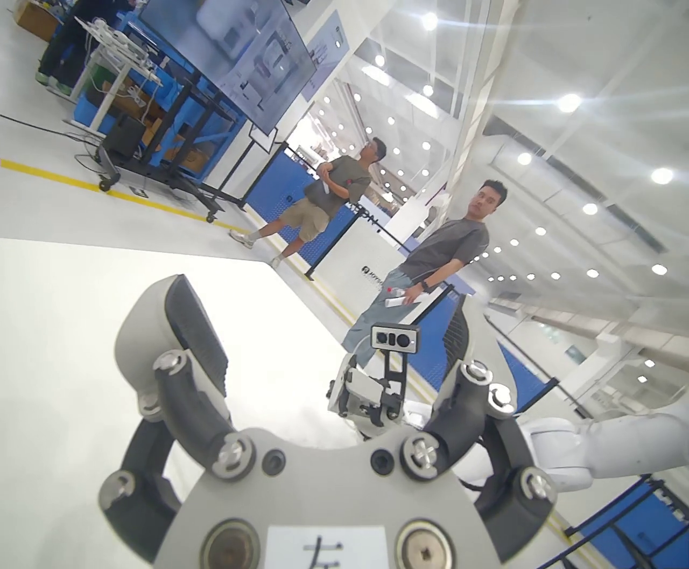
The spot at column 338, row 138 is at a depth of 5.91m.
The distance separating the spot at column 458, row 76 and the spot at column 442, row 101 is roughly 0.62m.
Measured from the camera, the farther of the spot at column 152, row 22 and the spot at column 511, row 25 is the spot at column 511, row 25.
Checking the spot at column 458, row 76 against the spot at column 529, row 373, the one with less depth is the spot at column 529, row 373.
